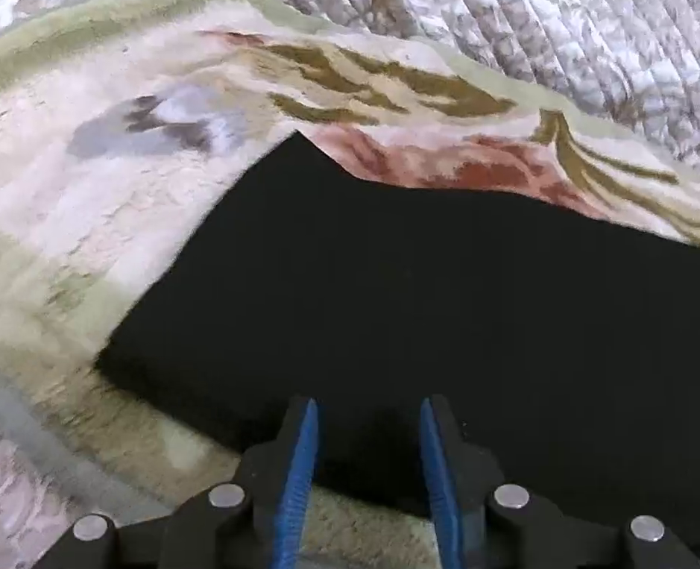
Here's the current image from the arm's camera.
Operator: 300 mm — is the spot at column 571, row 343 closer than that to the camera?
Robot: Yes.
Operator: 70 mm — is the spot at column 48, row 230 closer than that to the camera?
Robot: No.
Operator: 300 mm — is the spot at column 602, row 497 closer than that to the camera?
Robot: Yes.
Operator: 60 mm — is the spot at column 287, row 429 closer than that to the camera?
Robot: No.
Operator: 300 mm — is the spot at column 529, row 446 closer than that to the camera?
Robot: Yes.
